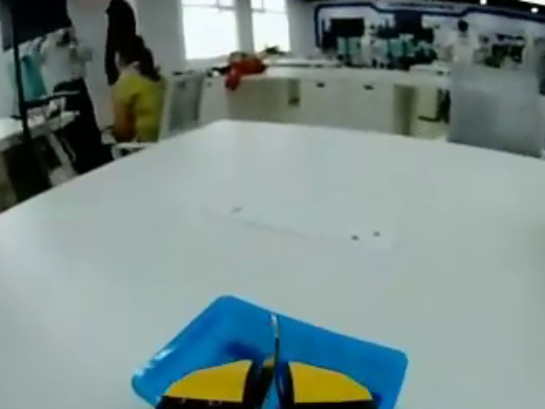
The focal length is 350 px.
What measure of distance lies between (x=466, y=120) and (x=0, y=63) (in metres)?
4.674

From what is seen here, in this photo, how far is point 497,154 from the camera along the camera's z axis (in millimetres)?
771

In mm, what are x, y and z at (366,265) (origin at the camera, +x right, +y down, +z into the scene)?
(116, 76, 414)

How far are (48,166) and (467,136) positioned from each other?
248.9 cm

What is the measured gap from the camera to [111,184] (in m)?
0.713

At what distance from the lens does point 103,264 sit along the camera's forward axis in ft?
1.441

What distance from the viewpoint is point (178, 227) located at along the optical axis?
52.7 cm

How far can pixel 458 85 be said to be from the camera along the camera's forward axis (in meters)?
1.305

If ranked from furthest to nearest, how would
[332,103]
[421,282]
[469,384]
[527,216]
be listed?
[332,103]
[527,216]
[421,282]
[469,384]

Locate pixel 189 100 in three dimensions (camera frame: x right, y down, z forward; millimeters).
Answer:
(-462, -581, 1851)

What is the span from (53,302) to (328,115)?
254.4cm

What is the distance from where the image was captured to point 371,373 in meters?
0.243

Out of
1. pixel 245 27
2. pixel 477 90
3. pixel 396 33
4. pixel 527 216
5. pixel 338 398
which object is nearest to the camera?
pixel 338 398

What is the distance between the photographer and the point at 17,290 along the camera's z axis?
0.376 metres

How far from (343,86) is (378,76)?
32.2 cm

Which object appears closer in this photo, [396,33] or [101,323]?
[101,323]

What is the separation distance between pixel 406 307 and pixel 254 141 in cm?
68.1

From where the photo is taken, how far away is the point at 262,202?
59.0 centimetres

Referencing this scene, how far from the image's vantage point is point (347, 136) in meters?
0.952

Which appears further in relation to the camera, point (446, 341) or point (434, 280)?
point (434, 280)

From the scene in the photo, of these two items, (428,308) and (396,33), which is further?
(396,33)

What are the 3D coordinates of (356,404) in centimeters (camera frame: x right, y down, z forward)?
(2.1, 5.1, 7.6)

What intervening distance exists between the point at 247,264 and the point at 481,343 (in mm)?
288
